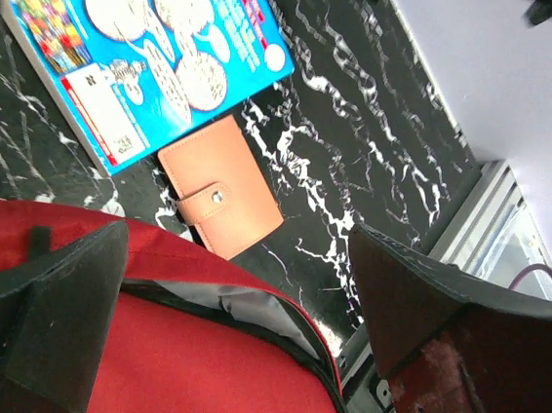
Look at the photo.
1. With scissors working down from the picture's top, which of the black zipper track near column 145, row 290 or the brown wallet near column 227, row 203 do they reach first?
A. the black zipper track B. the brown wallet
B
2. If you crop this photo from the bottom edge upward, is the book near column 145, row 43 the last of the two to be cut away, compared with the brown wallet near column 227, row 203?
A. no B. yes
B
3. Reading the image from its top edge downward, does the black zipper track near column 145, row 290 come before the book near column 145, row 43?
A. no B. yes
A
4. Gripper shoves the black zipper track near column 145, row 290 sideways, camera view: which way does it go, right or left?
A. right B. left
B
5. If the camera were rotated 180 degrees about its viewing axis, would the black zipper track near column 145, row 290 appear to the right of the gripper?
A. no B. yes
B
